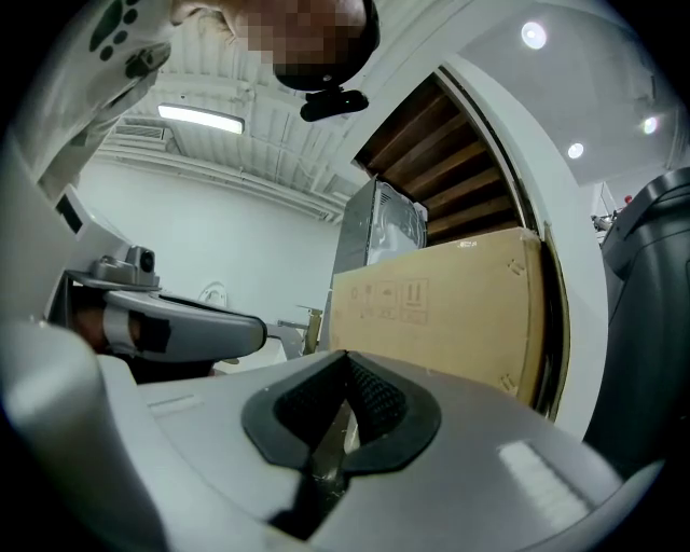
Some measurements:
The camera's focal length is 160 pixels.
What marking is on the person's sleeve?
Dark paw-print shapes.

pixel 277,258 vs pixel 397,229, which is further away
pixel 277,258

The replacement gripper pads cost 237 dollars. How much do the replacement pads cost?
237 dollars.

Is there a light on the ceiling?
Yes, there are lights on the ceiling.

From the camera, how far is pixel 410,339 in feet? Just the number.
0.8

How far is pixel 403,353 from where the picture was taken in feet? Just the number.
0.8

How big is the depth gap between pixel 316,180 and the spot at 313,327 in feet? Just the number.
4.6

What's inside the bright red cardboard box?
The box is brown, and its contents aren't visible.

